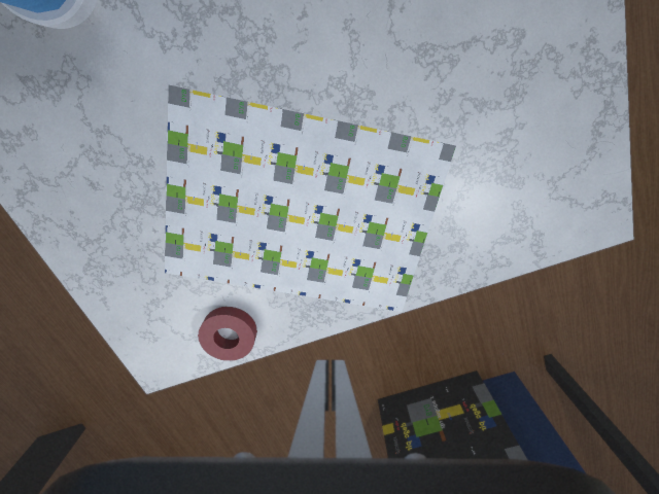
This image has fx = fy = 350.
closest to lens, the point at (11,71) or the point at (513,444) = The point at (11,71).
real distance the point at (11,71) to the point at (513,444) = 166.3 centimeters.
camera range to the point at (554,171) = 38.2 centimeters.
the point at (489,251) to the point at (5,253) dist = 178.2 centimeters.
